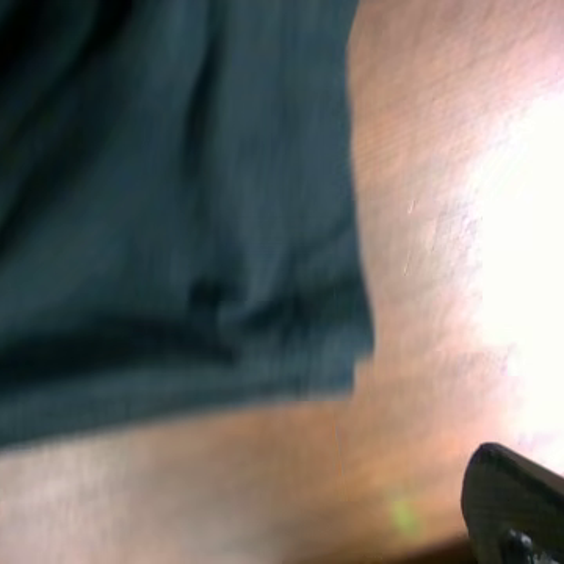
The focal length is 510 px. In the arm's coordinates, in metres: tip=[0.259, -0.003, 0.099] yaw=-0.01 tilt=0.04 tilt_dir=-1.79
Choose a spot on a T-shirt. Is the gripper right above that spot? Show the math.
T-shirt: at (46, 259)
Spot straight below the gripper: (231, 240)
Error right in the picture ≈ -0.072 m
Error up in the picture ≈ -0.009 m
Picture right, in the arm's axes = (cos(yaw), sin(yaw)) = (cos(-0.01), sin(-0.01)) = (1.000, -0.010)
Picture up, in the arm's axes = (-sin(yaw), cos(yaw)) = (0.010, 1.000)
Move = error right × picture right + error up × picture up = -0.072 × (1.000, -0.010) + (-0.009) × (0.010, 1.000) = (-0.072, -0.008) m
New position = tip + move = (0.259, -0.003) + (-0.072, -0.008) = (0.187, -0.011) m
Distance to move = √((-0.072)² + (-0.008)²) = 0.072 m
Lined up (within 0.02 m)? 0.072 ≥ 0.02, so no
